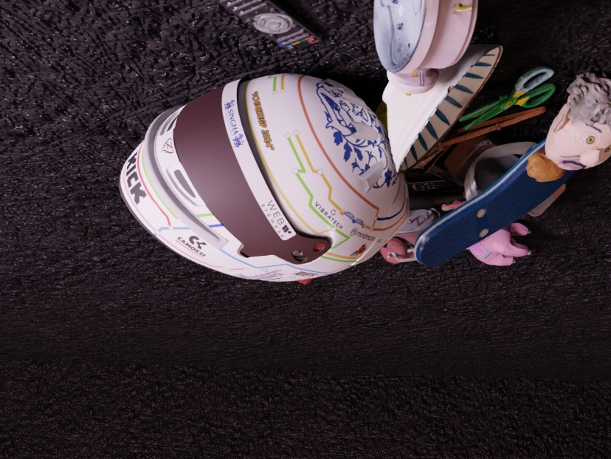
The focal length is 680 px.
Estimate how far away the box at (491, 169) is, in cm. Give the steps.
Edges: (446, 156), (565, 188)
Physical span across the line of sight ≈ 18.5 cm
Span in pixels = √((565 - 446)² + (188 - 156)²) = 123 px
Distance = focal length × physical span / span in pixels = 680 × 18.5 / 123 = 102.3 cm
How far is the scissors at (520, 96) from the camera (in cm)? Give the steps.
Edges: (463, 130), (551, 69)
Physical span across the line of sight ≈ 12.8 cm
Span in pixels = √((551 - 463)² + (130 - 69)²) = 107 px
Distance = focal length × physical span / span in pixels = 680 × 12.8 / 107 = 81.3 cm
